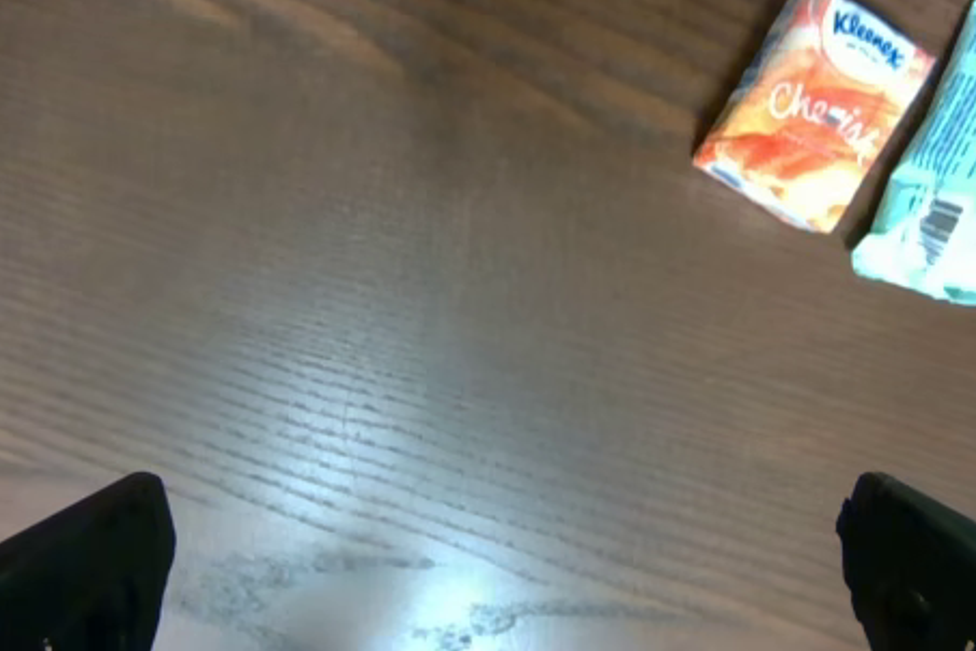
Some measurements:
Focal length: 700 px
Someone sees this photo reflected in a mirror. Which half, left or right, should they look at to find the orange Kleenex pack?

left

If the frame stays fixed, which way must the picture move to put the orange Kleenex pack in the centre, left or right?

left

